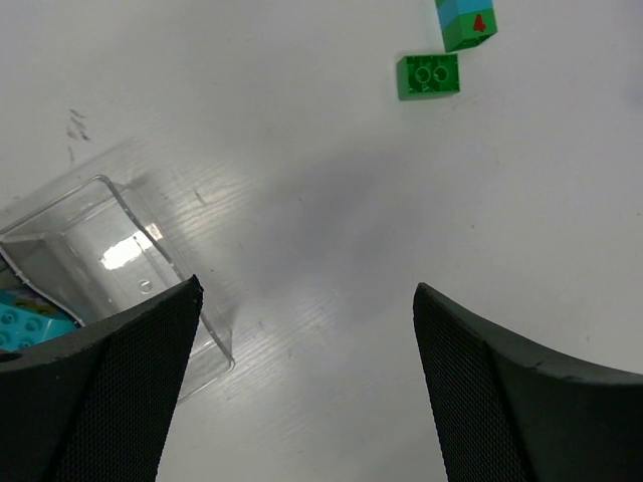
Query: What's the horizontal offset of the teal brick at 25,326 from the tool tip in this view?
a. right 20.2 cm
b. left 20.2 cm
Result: b
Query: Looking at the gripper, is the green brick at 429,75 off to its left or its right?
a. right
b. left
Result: a
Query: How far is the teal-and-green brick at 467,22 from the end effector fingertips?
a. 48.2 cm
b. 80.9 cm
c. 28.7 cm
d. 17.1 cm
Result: c
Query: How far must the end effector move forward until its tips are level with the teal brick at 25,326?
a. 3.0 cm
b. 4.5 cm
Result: b
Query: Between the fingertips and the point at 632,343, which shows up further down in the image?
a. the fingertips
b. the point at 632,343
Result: b
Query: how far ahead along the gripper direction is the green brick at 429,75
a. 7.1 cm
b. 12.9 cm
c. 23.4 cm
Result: c
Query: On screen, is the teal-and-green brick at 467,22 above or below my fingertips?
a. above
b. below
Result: a
